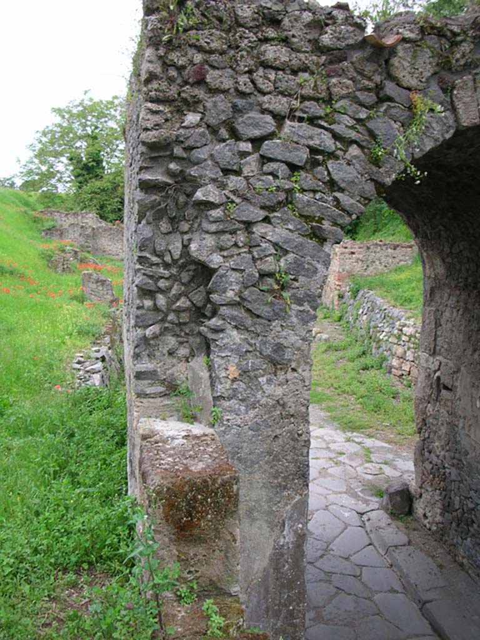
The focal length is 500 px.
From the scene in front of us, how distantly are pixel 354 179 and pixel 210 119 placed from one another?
0.97 metres

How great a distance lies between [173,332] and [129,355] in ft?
2.46

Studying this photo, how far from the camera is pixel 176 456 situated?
2.32 metres

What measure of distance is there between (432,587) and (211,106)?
4.52 metres

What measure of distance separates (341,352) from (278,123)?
971cm

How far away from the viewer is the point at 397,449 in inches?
297

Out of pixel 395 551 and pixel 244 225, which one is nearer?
pixel 244 225

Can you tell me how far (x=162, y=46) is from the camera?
297 cm

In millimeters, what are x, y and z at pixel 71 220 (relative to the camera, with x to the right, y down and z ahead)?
(-8120, -4806, 23984)

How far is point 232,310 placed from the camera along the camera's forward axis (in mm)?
3117

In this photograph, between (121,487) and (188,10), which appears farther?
(121,487)

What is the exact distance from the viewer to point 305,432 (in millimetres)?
3232

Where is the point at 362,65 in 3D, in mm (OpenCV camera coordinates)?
(759, -1582, 3090)

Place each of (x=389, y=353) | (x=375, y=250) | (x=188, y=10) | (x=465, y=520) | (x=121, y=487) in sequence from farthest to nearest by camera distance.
1. (x=375, y=250)
2. (x=389, y=353)
3. (x=465, y=520)
4. (x=121, y=487)
5. (x=188, y=10)

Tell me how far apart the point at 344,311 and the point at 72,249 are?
9.55 meters

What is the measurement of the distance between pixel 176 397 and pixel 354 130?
2.07 meters

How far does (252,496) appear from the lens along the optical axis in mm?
3156

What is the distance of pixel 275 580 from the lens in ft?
10.5

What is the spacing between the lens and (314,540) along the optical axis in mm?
5348

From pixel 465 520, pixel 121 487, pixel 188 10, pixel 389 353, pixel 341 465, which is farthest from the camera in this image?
pixel 389 353

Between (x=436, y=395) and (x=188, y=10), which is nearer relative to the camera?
(x=188, y=10)

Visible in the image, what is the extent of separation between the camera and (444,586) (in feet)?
15.1

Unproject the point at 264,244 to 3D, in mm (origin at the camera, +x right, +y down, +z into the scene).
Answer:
(150, -469, 3098)
